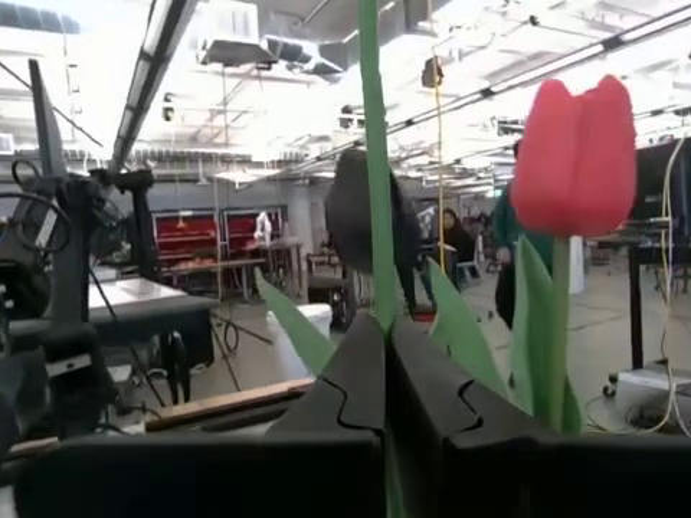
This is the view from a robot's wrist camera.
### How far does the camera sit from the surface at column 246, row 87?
Approx. 5.023 m.

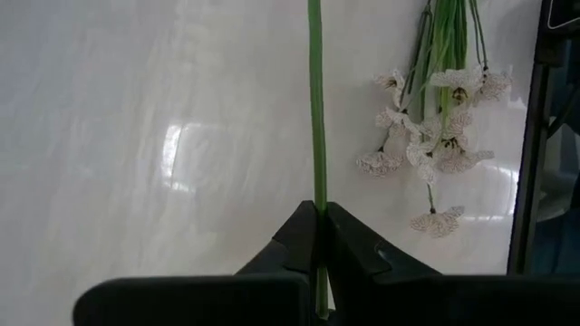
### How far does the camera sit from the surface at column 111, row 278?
Approx. 0.203 m.

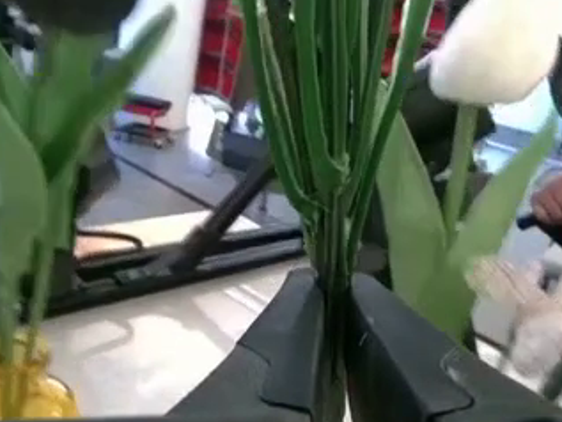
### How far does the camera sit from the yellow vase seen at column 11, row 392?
Approx. 0.255 m.

